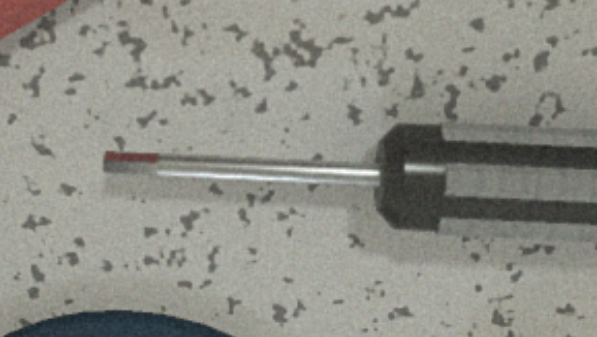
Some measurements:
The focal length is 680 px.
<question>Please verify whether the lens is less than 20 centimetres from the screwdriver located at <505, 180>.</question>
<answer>yes</answer>
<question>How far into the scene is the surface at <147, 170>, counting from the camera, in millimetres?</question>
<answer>approx. 123 millimetres</answer>
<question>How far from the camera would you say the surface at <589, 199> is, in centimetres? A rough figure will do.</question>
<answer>approx. 12 centimetres</answer>
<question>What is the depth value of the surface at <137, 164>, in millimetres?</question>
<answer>approx. 122 millimetres</answer>
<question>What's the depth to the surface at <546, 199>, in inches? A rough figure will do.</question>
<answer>approx. 5 inches</answer>
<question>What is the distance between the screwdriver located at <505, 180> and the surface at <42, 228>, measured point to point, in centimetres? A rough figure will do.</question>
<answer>approx. 9 centimetres</answer>
